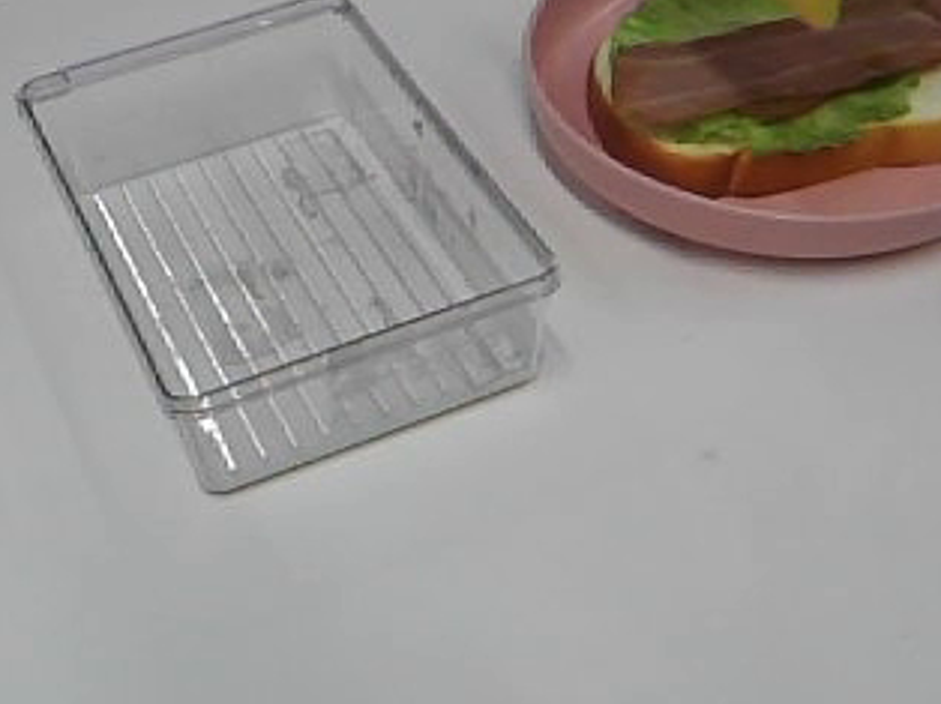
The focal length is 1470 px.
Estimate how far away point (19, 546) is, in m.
0.47
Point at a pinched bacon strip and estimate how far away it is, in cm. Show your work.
Position in the image: (771, 73)
Endpoints: (616, 107), (940, 21)
Size in pixels = √((940 − 616)² + (107 − 21)²) = 335 px
Real size ≈ 13.0 cm
Depth = focal length × real size ÷ size in pixels = 1470 × 13.0 ÷ 335 = 57.0 cm
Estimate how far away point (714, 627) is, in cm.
43.1
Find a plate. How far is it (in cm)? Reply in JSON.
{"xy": [873, 211], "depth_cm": 54.2}
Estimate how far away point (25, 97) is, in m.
0.54
